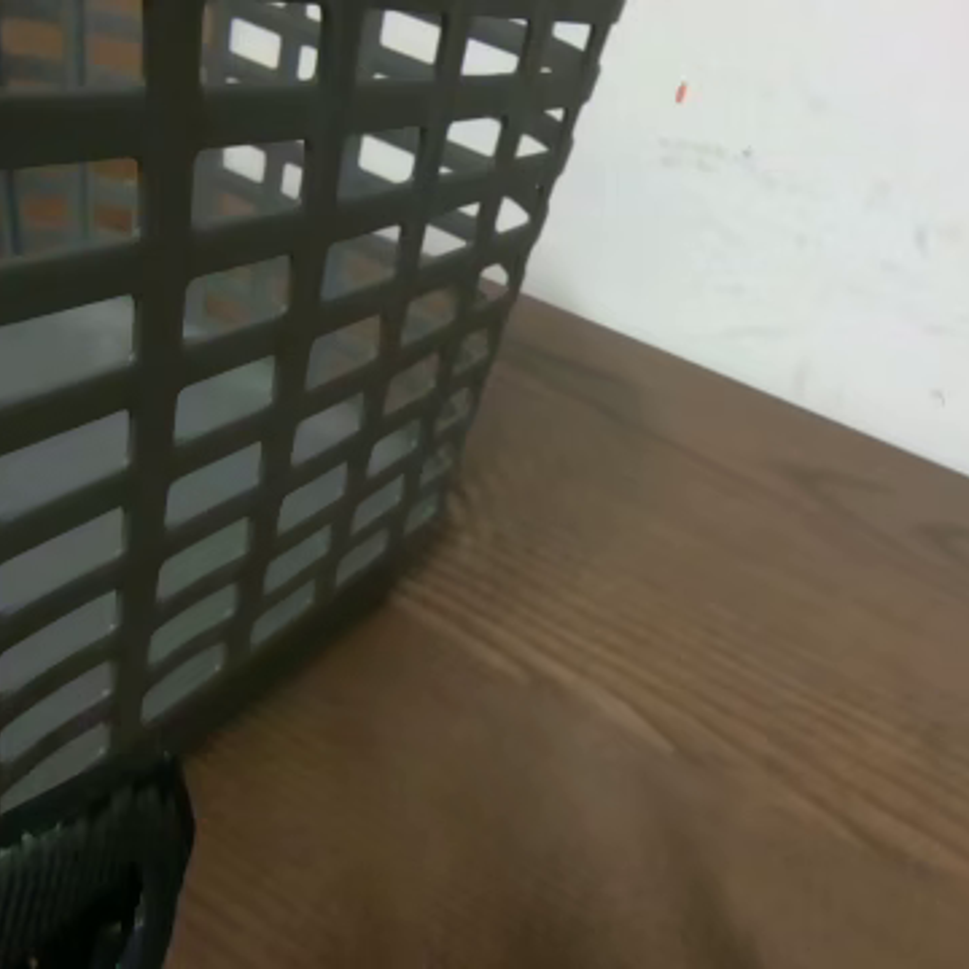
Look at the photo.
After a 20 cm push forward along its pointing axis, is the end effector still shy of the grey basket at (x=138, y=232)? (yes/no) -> no
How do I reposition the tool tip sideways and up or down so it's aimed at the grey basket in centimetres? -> left by 7 cm, up by 5 cm
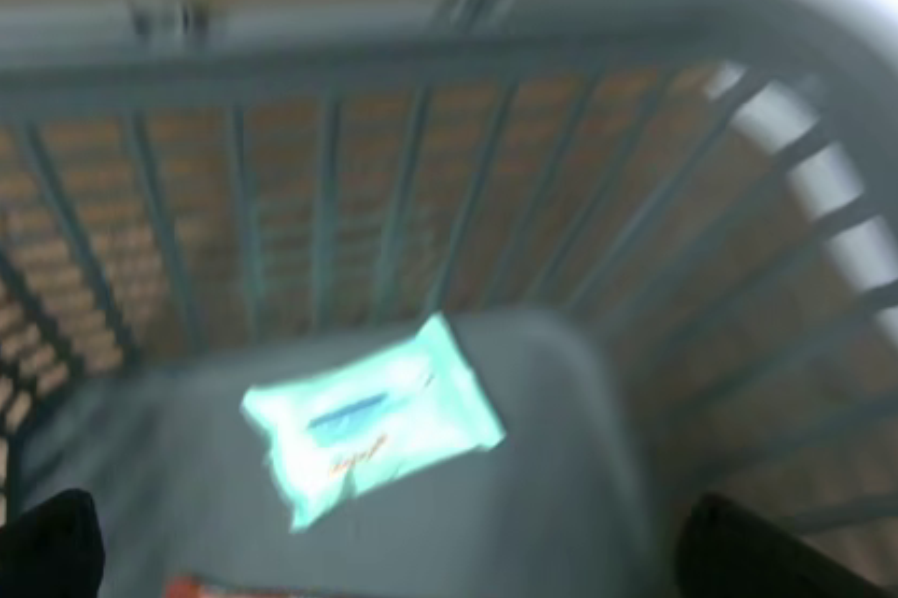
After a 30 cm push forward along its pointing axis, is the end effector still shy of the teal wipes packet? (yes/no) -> no
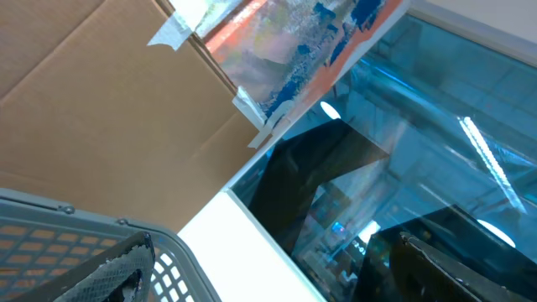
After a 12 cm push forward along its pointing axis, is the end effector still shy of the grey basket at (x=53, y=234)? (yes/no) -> yes
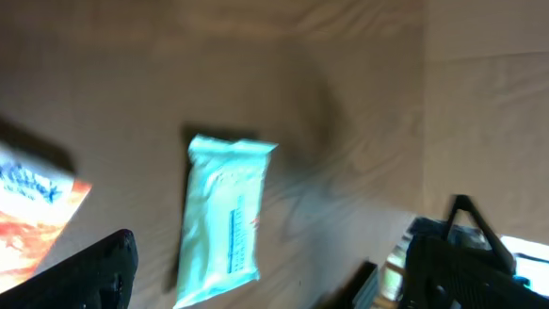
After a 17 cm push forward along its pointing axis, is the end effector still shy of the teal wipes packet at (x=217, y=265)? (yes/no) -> no
